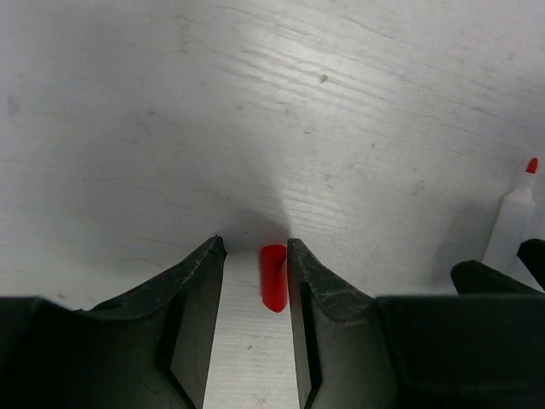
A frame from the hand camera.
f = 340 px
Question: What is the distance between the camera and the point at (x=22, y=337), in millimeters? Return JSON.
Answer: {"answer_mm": 34}

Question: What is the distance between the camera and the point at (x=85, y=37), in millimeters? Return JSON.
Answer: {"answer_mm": 111}

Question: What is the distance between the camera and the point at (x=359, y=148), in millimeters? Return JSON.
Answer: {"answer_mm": 143}

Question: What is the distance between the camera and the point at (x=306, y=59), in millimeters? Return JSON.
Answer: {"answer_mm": 125}

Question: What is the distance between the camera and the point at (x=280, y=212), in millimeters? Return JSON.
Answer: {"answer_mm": 149}

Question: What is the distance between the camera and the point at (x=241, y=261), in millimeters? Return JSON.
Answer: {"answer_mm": 156}

